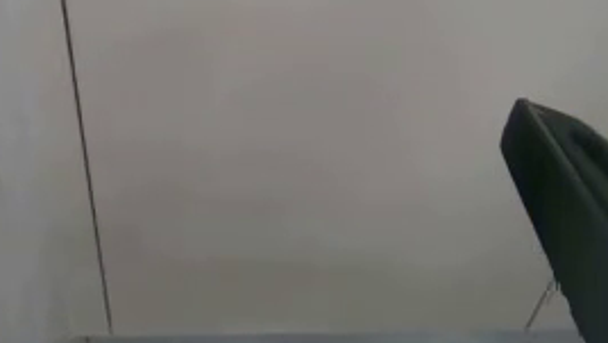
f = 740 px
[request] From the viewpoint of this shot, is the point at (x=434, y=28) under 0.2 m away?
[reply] No.
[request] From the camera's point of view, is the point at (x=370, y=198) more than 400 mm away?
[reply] Yes.
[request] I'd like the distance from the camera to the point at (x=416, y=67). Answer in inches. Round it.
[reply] The depth is 20 in.
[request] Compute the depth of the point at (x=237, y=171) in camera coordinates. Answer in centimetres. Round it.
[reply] 56 cm.
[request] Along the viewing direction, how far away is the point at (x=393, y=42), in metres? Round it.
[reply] Its depth is about 0.49 m.
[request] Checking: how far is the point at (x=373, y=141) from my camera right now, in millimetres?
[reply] Maybe 558 mm.
